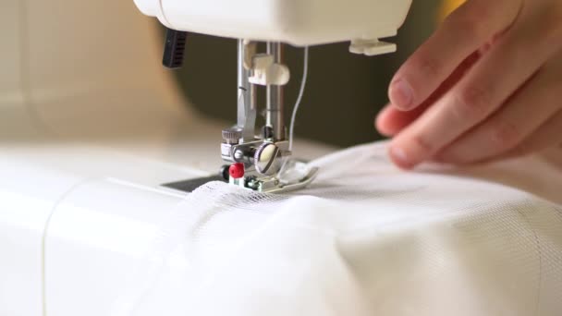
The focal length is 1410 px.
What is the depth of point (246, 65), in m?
0.549
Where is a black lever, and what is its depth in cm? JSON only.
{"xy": [174, 48], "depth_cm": 56.1}
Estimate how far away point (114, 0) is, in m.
0.739
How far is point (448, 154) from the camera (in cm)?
63.8
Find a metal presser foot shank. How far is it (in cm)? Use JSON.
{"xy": [271, 139], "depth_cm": 56.0}
